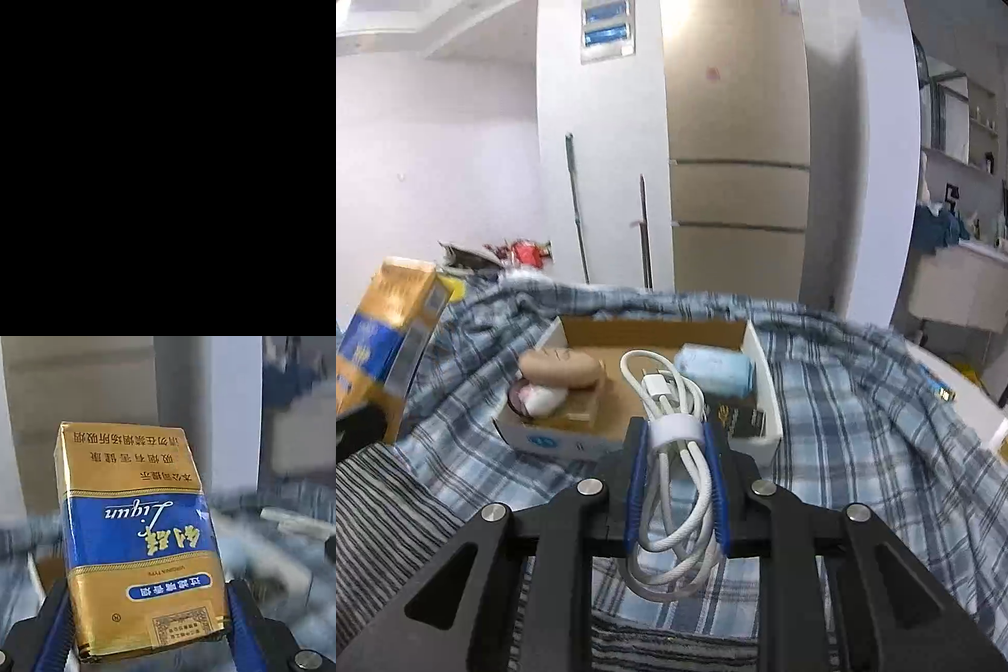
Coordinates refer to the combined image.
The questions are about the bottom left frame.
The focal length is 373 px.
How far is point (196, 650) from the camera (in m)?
0.282
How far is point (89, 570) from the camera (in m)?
0.108
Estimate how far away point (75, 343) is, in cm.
116.4
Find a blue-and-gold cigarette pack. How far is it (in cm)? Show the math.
Pixel: (141, 543)
Opposite edges: (64, 543), (212, 526)
Size in pixels = √((212 − 64)² + (543 − 526)²) = 149 px
True size ≈ 5.0 cm
Distance from the camera = focal length × true size / size in pixels = 373 × 5.0 / 149 = 12.5 cm
